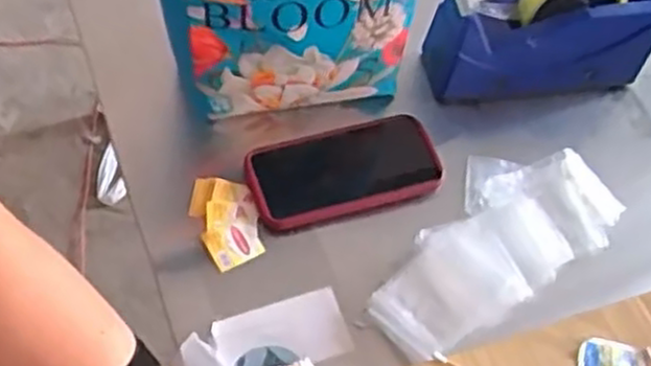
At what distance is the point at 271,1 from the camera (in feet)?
2.064

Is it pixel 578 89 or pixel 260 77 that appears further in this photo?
pixel 578 89

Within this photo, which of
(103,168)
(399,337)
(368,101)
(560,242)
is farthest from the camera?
(103,168)

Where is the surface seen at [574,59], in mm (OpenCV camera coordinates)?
(235, -117, 763)

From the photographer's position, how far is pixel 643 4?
2.427 feet

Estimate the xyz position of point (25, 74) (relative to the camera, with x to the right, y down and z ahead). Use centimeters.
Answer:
(-53.1, -19.2, 135.3)

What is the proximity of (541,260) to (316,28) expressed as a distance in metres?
0.271

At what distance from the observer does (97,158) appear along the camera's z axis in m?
1.289

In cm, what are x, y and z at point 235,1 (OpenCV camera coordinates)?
(-7.2, -14.4, 62.4)

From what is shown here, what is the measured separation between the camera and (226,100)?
712 mm

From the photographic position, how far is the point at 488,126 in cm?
78.9

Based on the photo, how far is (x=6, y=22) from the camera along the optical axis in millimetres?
1433

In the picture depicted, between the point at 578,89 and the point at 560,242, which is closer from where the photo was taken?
the point at 560,242

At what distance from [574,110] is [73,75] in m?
0.906

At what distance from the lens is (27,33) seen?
1413mm

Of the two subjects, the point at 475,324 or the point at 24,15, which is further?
the point at 24,15

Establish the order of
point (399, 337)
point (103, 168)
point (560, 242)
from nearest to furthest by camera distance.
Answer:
point (399, 337)
point (560, 242)
point (103, 168)

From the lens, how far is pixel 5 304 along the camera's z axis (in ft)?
1.113

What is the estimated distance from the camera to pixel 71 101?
1.326 m

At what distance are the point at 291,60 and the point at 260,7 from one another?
0.218 feet

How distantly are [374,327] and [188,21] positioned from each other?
297 mm

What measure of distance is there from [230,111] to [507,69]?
0.266 meters

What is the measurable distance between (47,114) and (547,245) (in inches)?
36.72
